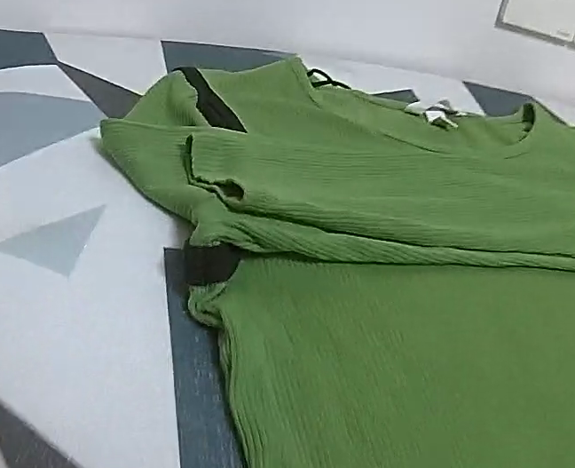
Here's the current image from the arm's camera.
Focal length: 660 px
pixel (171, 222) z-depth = 322 mm
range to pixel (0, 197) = 311 mm
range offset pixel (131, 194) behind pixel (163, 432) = 107 mm
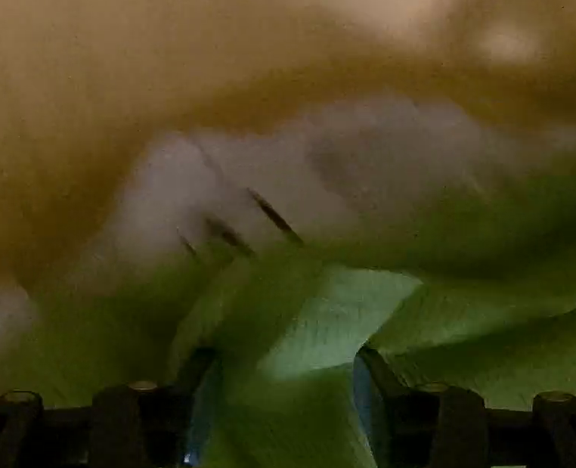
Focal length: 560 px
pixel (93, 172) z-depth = 260 mm
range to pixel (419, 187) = 234 mm
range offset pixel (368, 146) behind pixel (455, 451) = 175 mm
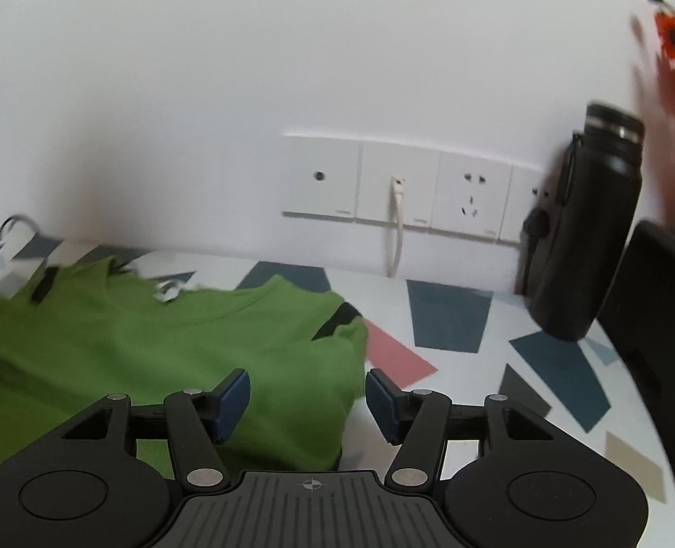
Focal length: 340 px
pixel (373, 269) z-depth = 423 mm
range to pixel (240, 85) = 339 mm
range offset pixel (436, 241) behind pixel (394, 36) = 98 mm
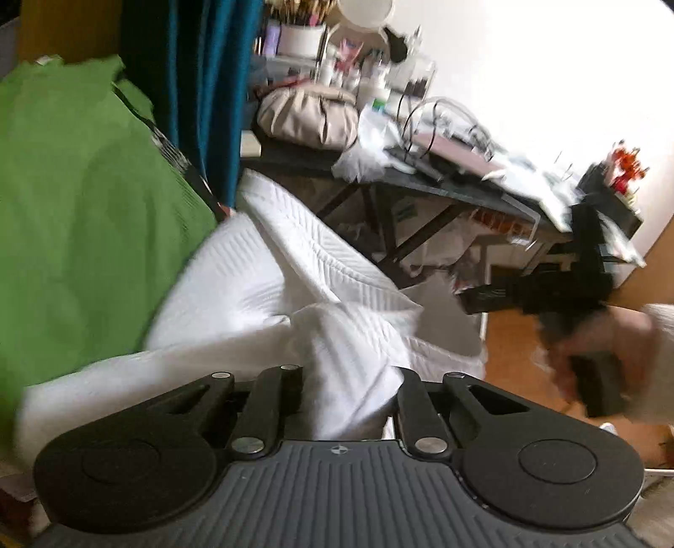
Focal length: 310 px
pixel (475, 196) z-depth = 636 mm
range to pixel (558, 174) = 1221 mm
